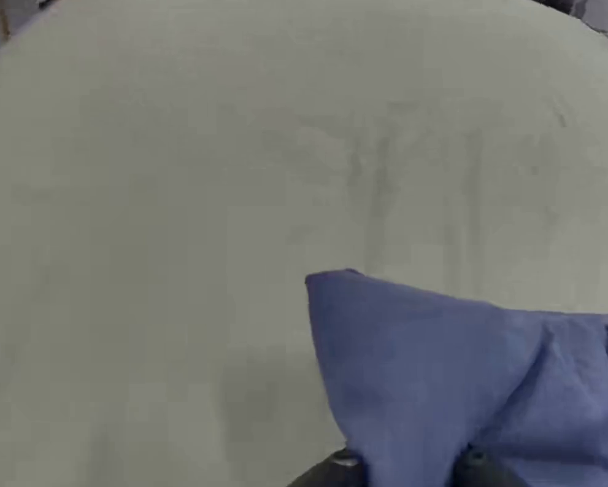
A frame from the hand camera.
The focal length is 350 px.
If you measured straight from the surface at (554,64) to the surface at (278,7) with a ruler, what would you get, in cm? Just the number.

45.2

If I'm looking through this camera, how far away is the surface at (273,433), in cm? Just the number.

15.7

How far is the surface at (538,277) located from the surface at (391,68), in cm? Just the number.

27.9

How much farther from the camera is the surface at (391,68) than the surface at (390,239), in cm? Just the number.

13.6

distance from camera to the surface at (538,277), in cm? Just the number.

19.9

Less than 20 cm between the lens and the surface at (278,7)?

No.

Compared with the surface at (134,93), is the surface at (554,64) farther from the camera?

Yes.

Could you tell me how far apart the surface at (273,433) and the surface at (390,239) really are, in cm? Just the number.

13.7

